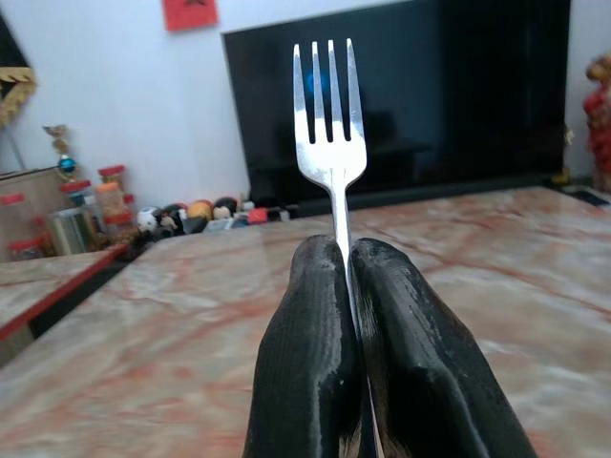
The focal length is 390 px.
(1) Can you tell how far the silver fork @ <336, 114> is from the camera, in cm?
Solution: 12.9 centimeters
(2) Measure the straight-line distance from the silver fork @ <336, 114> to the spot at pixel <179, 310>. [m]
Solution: 0.480 meters
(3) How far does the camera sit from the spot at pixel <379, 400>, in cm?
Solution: 6.9 centimeters
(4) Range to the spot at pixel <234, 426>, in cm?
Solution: 32.0 centimeters
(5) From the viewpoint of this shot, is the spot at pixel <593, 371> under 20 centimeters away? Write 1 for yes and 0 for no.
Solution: 0
